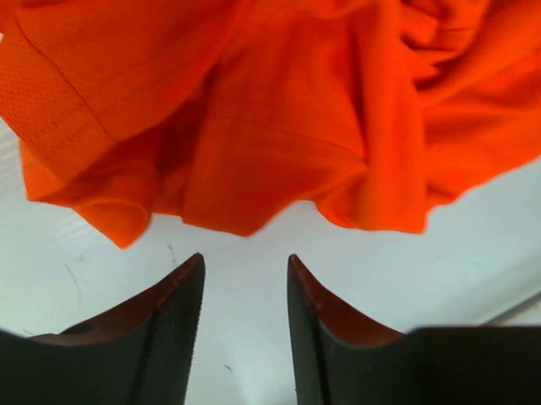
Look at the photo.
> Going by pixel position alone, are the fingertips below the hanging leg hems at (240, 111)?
Yes
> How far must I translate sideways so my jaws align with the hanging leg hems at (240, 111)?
Left by 0.001 metres
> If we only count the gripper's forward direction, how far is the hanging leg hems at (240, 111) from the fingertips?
Approx. 0.037 metres
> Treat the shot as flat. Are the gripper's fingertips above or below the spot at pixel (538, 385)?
Above
